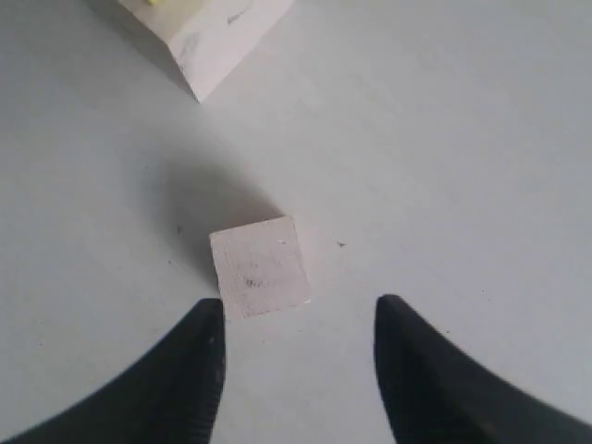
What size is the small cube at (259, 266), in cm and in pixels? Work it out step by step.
Actual span ≈ 3.9 cm
Endpoints: (250, 225), (269, 311)
Span in pixels = √((269 - 250)² + (311 - 225)²) = 88 px
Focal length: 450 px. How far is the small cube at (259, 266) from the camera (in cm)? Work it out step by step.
Depth = focal length × actual span / span in pixels = 450 × 3.9 / 88 = 19.9 cm
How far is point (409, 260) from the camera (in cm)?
24.5
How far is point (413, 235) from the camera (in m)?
0.246
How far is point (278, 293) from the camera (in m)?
0.200
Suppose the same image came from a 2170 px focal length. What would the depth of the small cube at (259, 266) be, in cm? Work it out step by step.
Depth = focal length × actual span / span in pixels = 2170 × 3.9 / 88 = 96.2 cm
